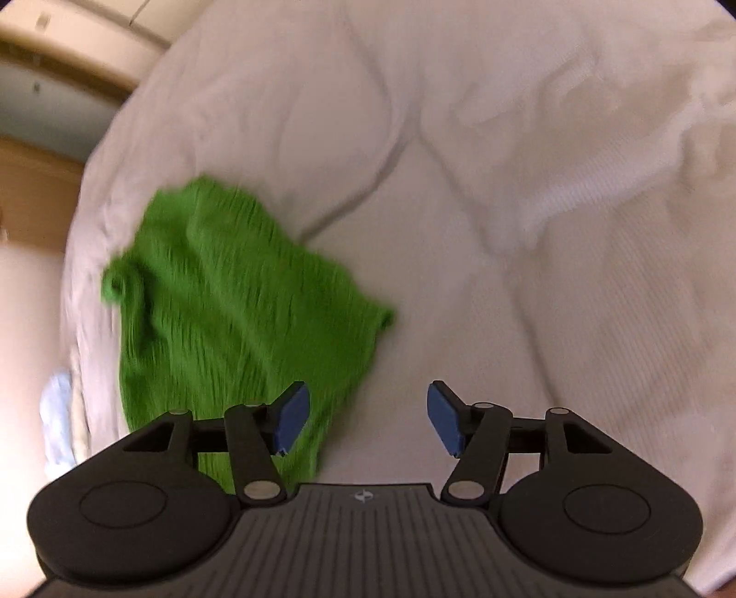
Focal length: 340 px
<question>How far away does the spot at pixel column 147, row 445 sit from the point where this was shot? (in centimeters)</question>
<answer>7.2 centimeters.</answer>
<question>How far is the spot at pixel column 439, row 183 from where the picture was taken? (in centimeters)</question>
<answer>23.8 centimeters.</answer>
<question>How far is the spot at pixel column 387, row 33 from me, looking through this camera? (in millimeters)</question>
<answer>252 millimeters.</answer>
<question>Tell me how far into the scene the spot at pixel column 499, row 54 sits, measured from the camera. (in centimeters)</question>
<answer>21.0 centimeters.</answer>
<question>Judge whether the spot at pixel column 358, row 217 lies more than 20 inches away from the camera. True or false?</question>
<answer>False.</answer>
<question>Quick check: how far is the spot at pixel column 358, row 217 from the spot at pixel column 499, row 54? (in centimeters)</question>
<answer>19.0 centimeters.</answer>
